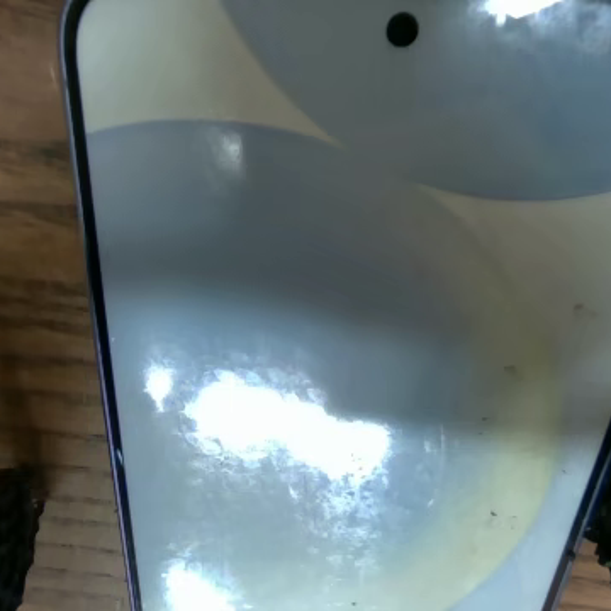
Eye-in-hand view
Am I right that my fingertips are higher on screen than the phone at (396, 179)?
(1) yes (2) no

2

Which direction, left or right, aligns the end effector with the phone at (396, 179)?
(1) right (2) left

1

